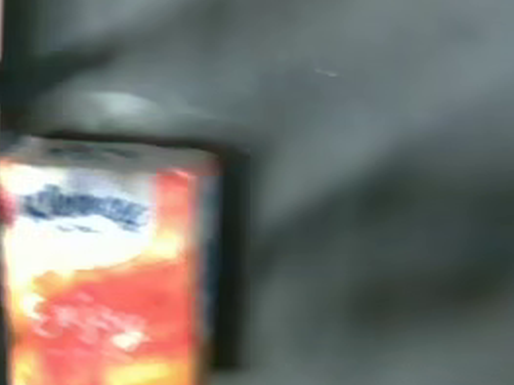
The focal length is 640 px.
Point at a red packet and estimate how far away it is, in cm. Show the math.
Position in the image: (100, 202)
Opposite edges: (4, 276), (200, 283)
Span in the image = √((200 - 4)² + (283 - 276)²) = 196 px
Real span ≈ 5.0 cm
Distance from the camera = focal length · real span / span in the image = 640 · 5.0 / 196 = 16.3 cm
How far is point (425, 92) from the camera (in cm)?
16.7
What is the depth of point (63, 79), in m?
0.178
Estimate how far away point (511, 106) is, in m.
0.165
